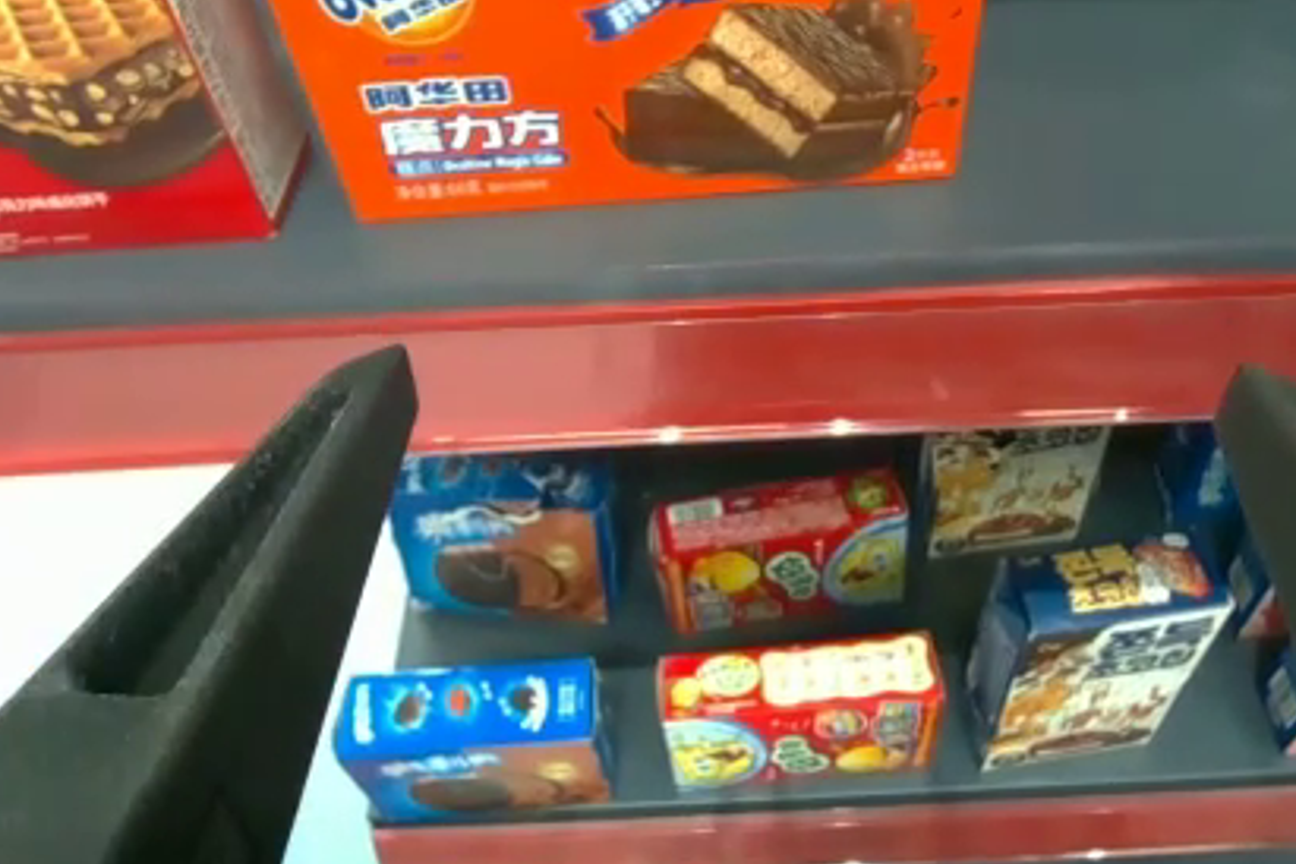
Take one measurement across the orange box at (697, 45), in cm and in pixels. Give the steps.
Actual size ≈ 16.3 cm
Edges: (291, 45), (972, 45)
Size in the image = 972 − 291 = 681 px
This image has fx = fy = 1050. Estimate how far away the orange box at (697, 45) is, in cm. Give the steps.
Depth = focal length × actual size ÷ size in the image = 1050 × 16.3 ÷ 681 = 25.1 cm
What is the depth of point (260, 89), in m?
0.273
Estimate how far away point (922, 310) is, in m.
0.267
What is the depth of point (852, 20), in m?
0.250
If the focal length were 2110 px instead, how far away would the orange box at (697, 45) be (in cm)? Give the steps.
Depth = focal length × actual size ÷ size in the image = 2110 × 16.3 ÷ 681 = 50.5 cm
